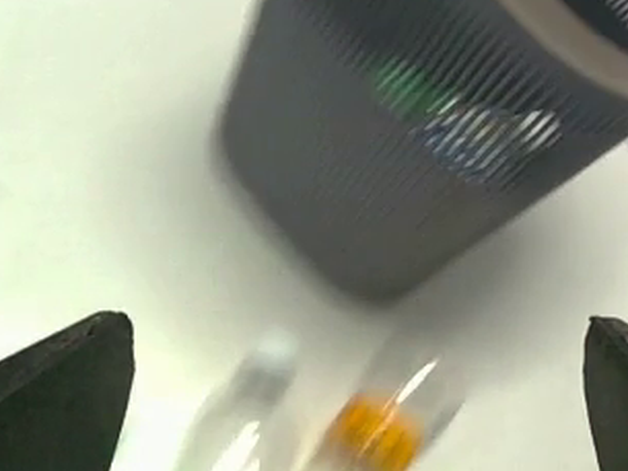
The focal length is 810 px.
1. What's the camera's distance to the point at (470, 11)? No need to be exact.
The range from the camera to the point at (470, 11) is 36 cm.
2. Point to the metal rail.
I'd need a view that shows the metal rail, and this one doesn't.
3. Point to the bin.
(503, 48)
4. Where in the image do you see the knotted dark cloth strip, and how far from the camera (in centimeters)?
I can't see the knotted dark cloth strip here.
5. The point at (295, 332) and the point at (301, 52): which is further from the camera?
Between the point at (295, 332) and the point at (301, 52), the more distant from the lens is the point at (295, 332).
